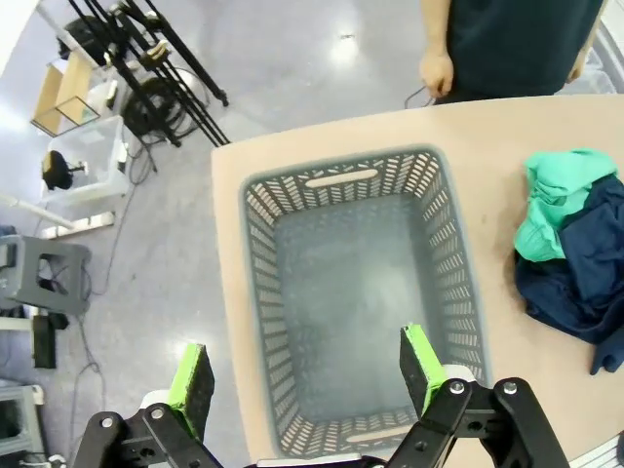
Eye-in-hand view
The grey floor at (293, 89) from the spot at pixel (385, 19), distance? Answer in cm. 65.1 cm
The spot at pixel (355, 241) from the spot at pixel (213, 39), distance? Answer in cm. 174.4 cm
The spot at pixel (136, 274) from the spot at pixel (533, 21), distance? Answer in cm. 162.1 cm
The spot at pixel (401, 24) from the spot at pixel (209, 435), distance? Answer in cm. 212.2 cm
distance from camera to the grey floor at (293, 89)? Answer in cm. 153.2 cm
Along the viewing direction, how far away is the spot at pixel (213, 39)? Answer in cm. 168.0 cm
